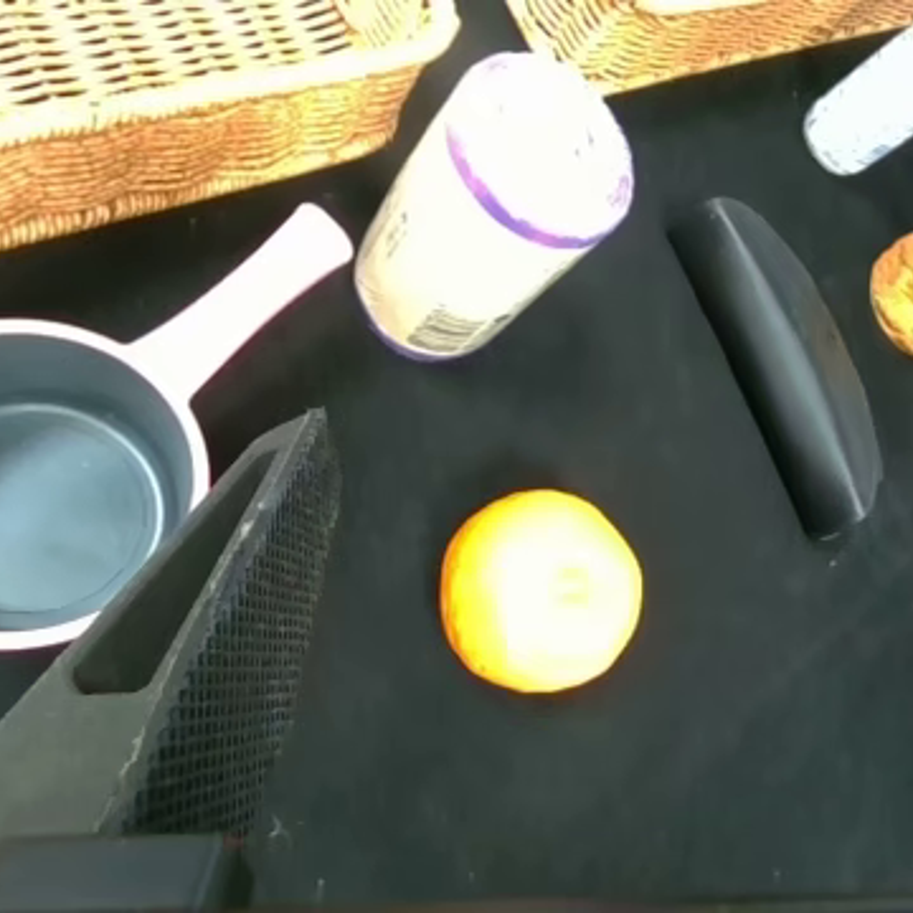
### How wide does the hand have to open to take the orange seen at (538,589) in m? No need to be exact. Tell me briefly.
About 0.07 m across.

